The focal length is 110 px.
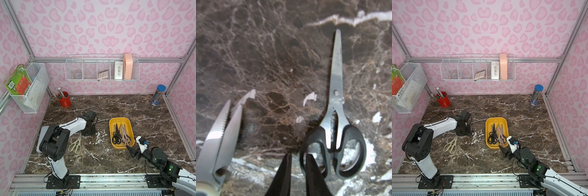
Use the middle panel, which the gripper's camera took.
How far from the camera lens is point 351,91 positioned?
84mm

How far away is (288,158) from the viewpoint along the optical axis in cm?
8.8

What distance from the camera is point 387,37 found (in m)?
0.07

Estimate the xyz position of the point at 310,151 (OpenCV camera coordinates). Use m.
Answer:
(0.015, 0.044, 0.097)

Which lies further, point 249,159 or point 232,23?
point 249,159

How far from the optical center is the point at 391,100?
0.286 ft

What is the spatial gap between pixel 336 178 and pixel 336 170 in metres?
0.02

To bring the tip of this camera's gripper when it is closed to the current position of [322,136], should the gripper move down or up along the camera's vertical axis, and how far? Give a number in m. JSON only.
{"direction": "up", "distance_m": 0.020}

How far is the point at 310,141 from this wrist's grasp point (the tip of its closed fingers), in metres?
0.02

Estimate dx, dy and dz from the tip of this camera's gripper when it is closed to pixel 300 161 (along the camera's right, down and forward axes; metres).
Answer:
(0.001, 0.004, 0.004)

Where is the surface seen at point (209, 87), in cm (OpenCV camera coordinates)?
(-6.0, -0.7, 8.1)

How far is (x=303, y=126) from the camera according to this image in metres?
0.09

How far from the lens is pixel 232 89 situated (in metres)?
0.08

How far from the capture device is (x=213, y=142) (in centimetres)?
8.4

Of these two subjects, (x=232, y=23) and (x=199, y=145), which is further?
(x=199, y=145)

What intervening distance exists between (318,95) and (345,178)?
0.08 m

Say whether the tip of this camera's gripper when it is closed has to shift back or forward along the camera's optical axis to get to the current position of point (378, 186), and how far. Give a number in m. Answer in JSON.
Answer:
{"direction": "forward", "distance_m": 0.018}

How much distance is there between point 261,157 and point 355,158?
8.8 cm

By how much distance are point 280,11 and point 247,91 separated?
0.05 m

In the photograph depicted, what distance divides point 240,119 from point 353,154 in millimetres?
102

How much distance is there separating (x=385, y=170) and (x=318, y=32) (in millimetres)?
139

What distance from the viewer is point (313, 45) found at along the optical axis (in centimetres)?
7.5

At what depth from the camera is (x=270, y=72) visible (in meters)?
0.08

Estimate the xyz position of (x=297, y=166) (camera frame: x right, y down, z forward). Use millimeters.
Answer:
(3, 60, 103)

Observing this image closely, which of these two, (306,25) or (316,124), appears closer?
(306,25)
